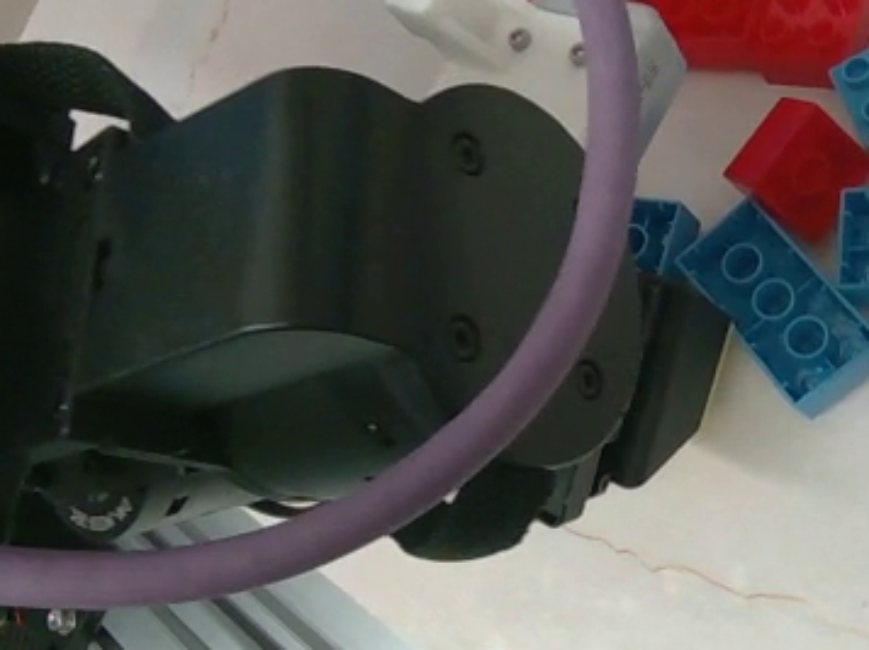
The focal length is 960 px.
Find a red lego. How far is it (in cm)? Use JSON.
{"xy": [797, 166], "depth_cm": 29.3}
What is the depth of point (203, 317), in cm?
11.7
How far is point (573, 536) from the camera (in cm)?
32.8
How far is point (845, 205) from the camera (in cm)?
28.7
